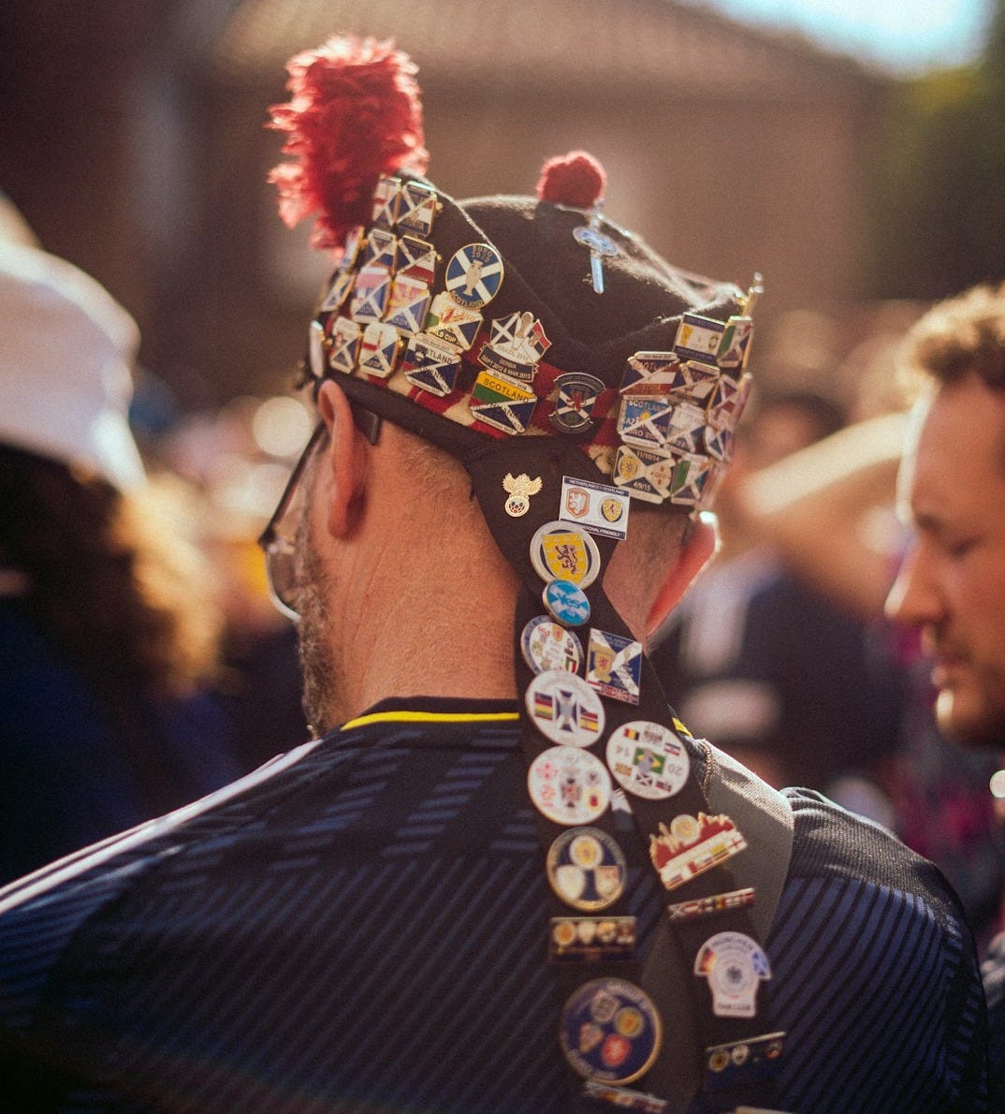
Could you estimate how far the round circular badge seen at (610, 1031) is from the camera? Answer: around 645 mm
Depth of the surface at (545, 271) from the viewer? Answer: around 745 mm
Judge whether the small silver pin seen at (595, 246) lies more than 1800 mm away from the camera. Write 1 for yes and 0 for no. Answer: 0
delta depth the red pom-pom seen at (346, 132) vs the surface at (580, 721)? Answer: around 115 mm
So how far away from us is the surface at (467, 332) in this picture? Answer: around 737 mm
